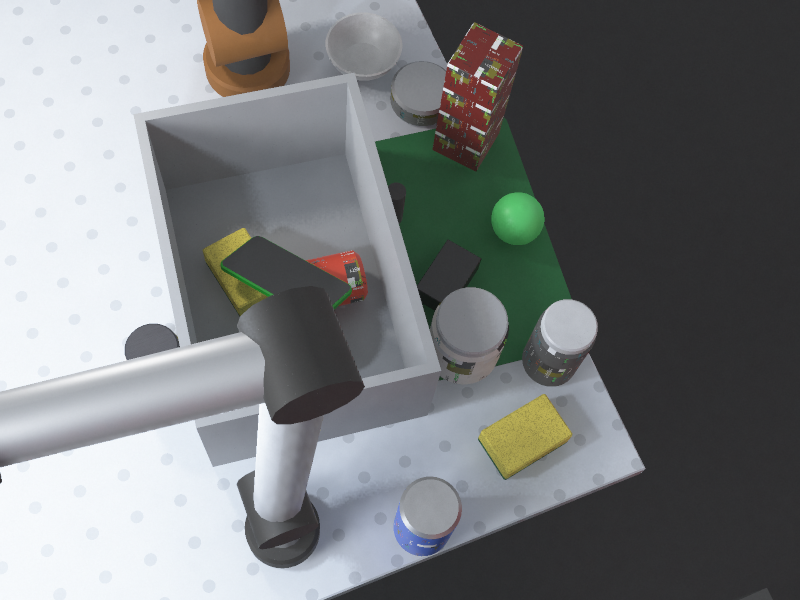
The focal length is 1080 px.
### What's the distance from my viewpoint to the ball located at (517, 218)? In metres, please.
1.33

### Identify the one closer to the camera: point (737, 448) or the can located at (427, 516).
can located at (427, 516)

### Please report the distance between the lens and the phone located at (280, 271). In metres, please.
1.26

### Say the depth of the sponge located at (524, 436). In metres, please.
1.25

